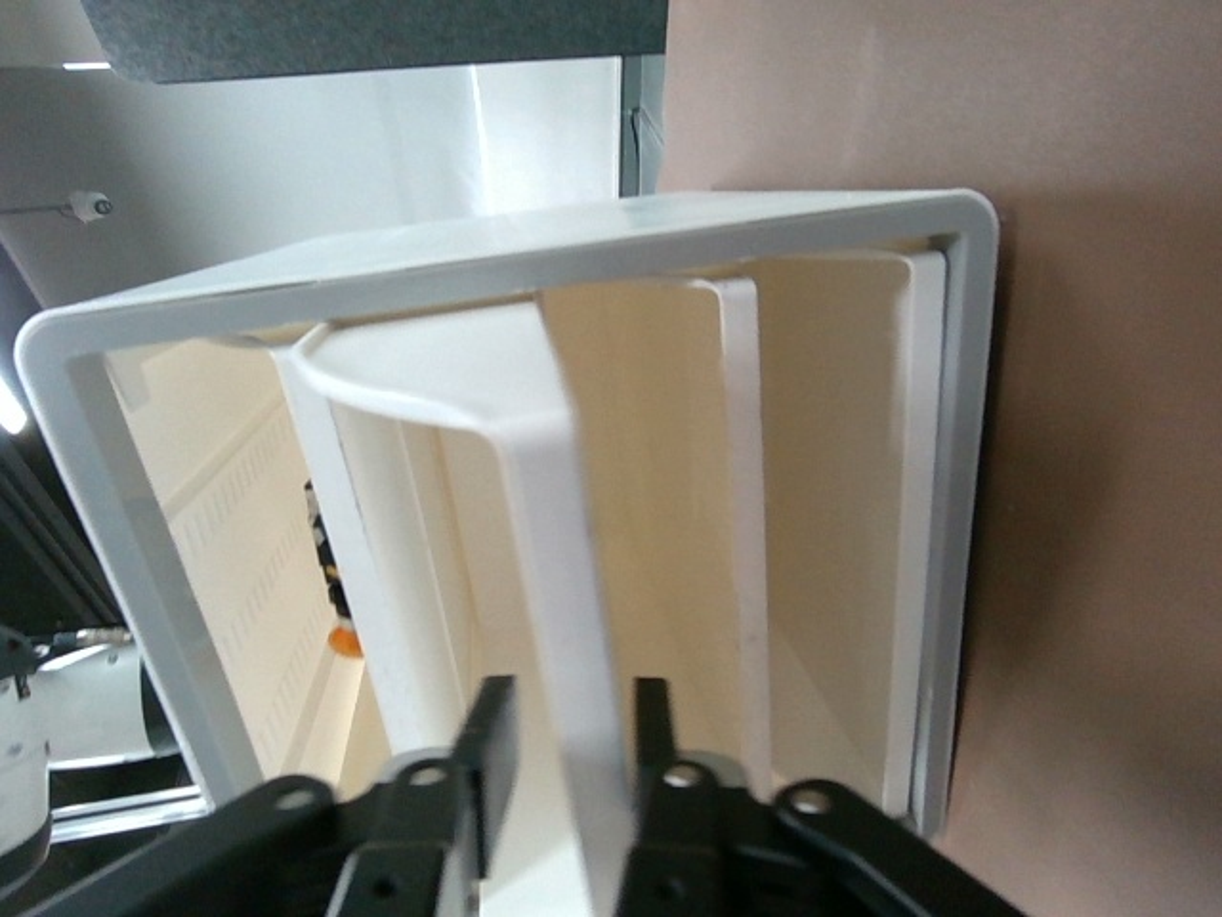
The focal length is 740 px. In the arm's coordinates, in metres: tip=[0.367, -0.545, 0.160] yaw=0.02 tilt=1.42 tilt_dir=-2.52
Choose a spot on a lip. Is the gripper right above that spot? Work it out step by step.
Lip: pixel (554, 533)
Going straight down, the gripper lands at: (1203, 623)
Error right in the picture ≈ -0.009 m
Error up in the picture ≈ 0.058 m
Picture right, in the arm's axes = (cos(yaw), sin(yaw)) = (cos(0.02), sin(0.02)) = (1.000, 0.020)
Picture up, in the arm's axes = (-sin(yaw), cos(yaw)) = (-0.020, 1.000)
Move = error right * picture right + error up * picture up = -0.009 * (1.000, 0.020) + 0.058 * (-0.020, 1.000) = (-0.010, 0.058) m
Goal = tip + move = (0.367, -0.545) + (-0.010, 0.058) = (0.357, -0.487) m
Length of the move = sqrt((-0.010)^2 + 0.058^2) = 0.059 m
Lined up (within 0.02 m)? 0.059 >= 0.02, so no
